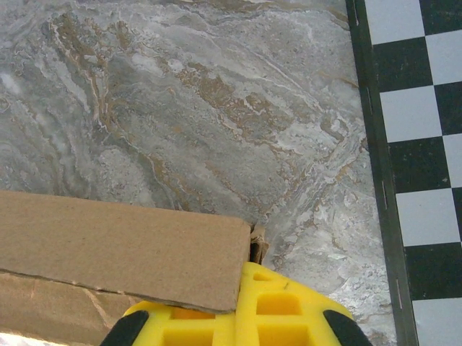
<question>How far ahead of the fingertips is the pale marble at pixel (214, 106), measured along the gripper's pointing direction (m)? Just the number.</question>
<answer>0.209</answer>
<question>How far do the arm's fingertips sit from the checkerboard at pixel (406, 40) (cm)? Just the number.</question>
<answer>23.2</answer>
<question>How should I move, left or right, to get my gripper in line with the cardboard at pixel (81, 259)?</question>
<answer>left</answer>
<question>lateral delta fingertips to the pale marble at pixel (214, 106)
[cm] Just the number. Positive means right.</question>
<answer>-1.8</answer>
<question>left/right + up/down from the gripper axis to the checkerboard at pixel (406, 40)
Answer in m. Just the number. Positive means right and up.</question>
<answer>(0.136, 0.073)</answer>
